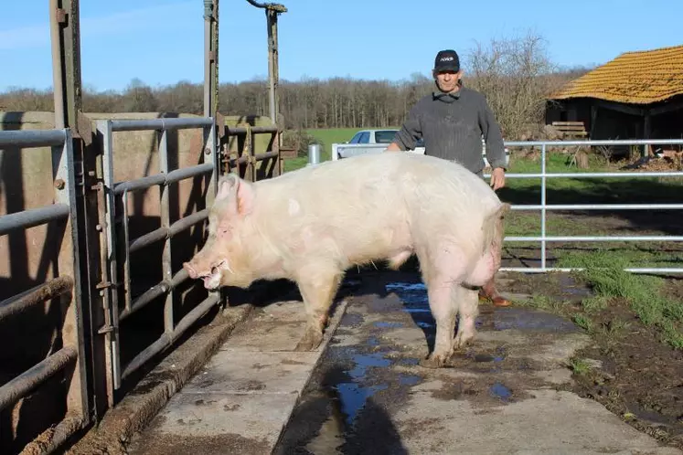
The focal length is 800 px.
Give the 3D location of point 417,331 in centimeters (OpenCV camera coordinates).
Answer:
(58, 79, 604)

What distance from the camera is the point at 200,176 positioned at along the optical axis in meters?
6.45

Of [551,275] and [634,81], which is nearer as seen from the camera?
[551,275]

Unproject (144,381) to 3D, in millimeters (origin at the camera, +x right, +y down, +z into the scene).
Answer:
(-1133, 884, 4566)

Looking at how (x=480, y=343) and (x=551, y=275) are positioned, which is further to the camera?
(x=551, y=275)

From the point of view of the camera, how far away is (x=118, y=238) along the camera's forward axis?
4.39m

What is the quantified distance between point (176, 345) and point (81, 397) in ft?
6.01

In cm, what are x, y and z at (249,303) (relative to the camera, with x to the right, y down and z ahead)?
(-79, 65, 680)

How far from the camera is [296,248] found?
213 inches

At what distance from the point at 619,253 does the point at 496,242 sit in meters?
4.88

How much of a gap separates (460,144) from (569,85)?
97.9 ft

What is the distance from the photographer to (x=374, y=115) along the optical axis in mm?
54688

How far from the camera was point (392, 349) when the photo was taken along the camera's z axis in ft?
18.4

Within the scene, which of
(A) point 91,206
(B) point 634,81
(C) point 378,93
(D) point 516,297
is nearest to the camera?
(A) point 91,206

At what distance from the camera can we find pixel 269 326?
620cm

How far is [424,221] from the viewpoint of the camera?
5035 mm

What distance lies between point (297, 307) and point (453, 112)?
6.93 feet

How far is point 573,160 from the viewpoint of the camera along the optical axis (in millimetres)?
25734

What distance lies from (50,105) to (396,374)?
11952 millimetres

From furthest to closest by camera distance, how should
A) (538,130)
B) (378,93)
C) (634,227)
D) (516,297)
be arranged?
(378,93)
(538,130)
(634,227)
(516,297)

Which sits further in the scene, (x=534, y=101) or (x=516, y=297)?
(x=534, y=101)

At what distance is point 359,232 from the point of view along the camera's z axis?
529 centimetres

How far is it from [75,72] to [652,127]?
25605 millimetres
